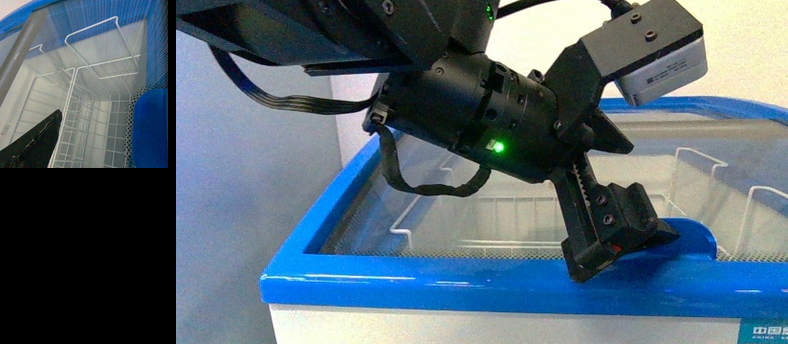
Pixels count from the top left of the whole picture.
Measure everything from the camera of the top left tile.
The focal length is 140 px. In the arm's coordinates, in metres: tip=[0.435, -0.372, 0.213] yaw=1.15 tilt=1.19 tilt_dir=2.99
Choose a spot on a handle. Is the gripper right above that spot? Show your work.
Handle: pixel (153, 130)
Going straight down, the gripper lands at: (132, 125)
Gap right in the picture ≈ 0.017 m
Gap up in the picture ≈ -0.007 m
Picture right, in the arm's axes = (cos(yaw), sin(yaw)) = (cos(1.15), sin(1.15)) = (0.408, 0.913)
Picture up, in the arm's axes = (-sin(yaw), cos(yaw)) = (-0.913, 0.408)
Move = gap right × picture right + gap up × picture up = 0.017 × (0.408, 0.913) + (-0.007) × (-0.913, 0.408) = (0.013, 0.013) m
New position = tip + move = (0.435, -0.372) + (0.013, 0.013) = (0.448, -0.359) m
Length of the move = √(0.013² + 0.013²) = 0.018 m
Lined up (within 0.02 m)? 0.018 < 0.02, so yes
